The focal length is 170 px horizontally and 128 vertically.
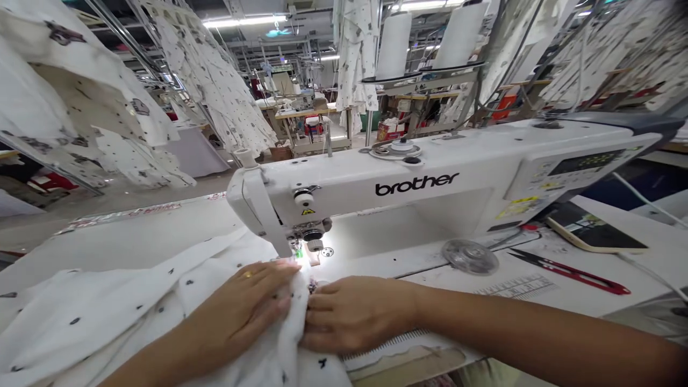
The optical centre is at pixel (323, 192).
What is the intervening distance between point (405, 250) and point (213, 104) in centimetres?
171.8

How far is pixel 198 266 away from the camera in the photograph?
0.897ft

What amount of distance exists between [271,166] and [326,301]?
206 mm

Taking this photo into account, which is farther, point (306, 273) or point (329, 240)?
point (329, 240)

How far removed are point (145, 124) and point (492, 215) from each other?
74.0 centimetres

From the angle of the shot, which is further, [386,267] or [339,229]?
[339,229]

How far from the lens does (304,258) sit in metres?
0.291

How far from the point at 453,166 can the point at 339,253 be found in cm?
24.4

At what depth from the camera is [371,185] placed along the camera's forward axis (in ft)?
0.534

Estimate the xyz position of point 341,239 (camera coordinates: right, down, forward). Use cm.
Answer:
(3.5, 12.1, 32.3)

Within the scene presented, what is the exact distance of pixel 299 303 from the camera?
20.4cm

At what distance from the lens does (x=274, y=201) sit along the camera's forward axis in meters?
0.156

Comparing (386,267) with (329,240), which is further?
(329,240)

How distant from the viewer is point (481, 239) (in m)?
0.293

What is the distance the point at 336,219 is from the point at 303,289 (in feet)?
0.595

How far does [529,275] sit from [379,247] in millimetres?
205

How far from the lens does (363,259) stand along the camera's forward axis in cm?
28.7

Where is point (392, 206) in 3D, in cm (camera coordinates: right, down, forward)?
(16.2, 4.2, 39.2)

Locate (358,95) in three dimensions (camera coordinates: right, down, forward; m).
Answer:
(0.324, -1.185, 1.540)

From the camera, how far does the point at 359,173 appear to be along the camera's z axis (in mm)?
162

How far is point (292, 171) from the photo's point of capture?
170mm
